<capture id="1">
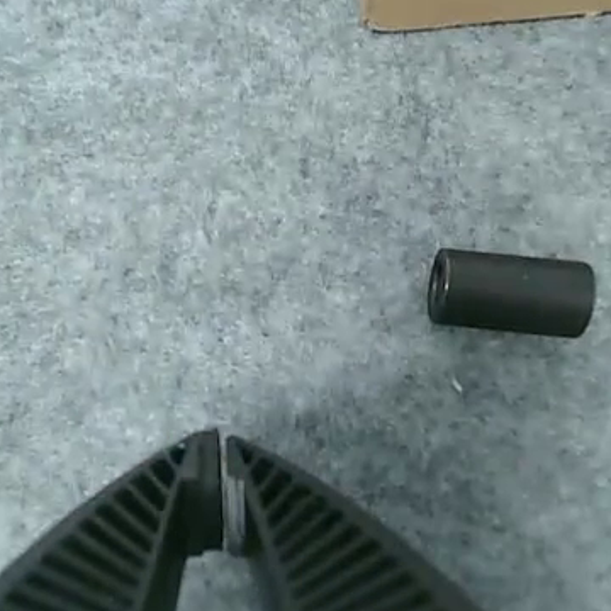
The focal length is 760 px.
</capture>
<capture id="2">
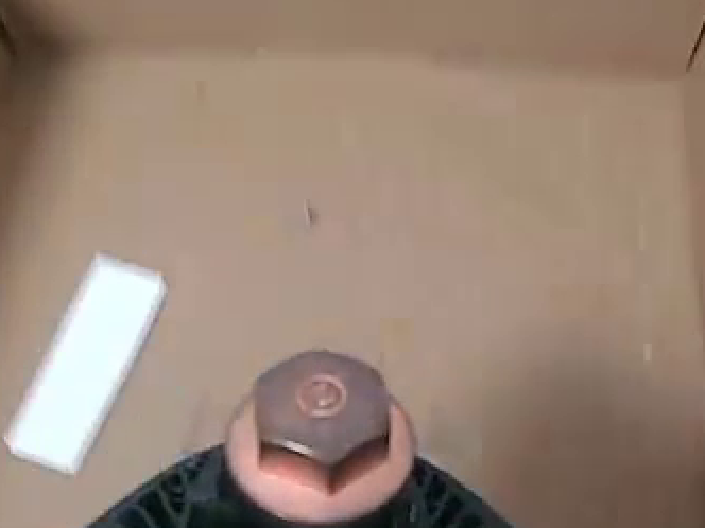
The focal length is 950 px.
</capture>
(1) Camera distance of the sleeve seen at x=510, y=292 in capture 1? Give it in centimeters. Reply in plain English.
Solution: Roughly 17 cm from the viewpoint.
